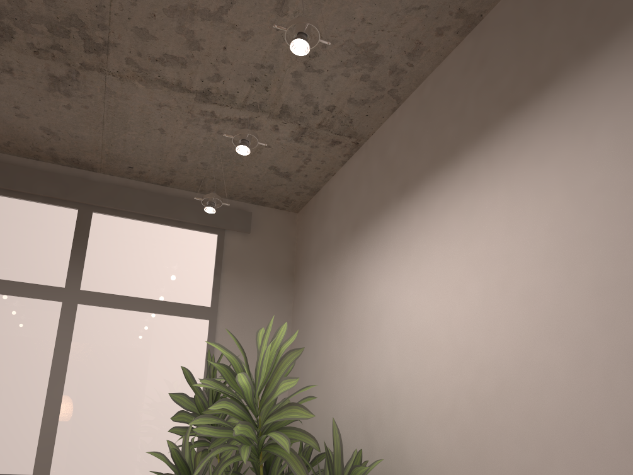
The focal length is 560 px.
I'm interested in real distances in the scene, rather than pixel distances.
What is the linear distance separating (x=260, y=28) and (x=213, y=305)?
213 cm

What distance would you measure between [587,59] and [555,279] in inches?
29.7

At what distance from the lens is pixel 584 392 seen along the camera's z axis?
1.67m

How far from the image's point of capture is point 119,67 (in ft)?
9.99

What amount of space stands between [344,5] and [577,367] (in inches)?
71.1

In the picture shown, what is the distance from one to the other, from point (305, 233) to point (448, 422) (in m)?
2.40

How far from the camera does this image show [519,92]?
226 cm

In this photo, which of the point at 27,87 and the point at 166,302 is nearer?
the point at 27,87

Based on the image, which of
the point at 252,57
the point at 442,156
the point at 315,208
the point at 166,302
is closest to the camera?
the point at 442,156

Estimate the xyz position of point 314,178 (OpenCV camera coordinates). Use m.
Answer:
(-0.01, -0.43, 4.12)

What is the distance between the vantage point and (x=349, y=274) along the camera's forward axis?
11.4 ft

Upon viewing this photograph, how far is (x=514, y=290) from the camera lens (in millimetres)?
2052

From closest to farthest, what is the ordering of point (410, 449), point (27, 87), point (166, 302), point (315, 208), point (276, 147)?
point (410, 449)
point (27, 87)
point (276, 147)
point (166, 302)
point (315, 208)

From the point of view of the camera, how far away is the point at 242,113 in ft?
11.1

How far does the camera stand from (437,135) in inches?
110

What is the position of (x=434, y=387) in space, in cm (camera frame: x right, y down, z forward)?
(52, 66, 240)

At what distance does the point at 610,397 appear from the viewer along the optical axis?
5.19 ft

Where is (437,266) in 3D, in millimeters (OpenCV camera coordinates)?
(558, 136, 2570)

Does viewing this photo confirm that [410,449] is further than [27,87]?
No

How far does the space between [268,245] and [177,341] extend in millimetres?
1069

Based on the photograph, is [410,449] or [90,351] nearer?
[410,449]

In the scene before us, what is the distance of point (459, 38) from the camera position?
108 inches

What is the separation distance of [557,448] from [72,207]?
139 inches
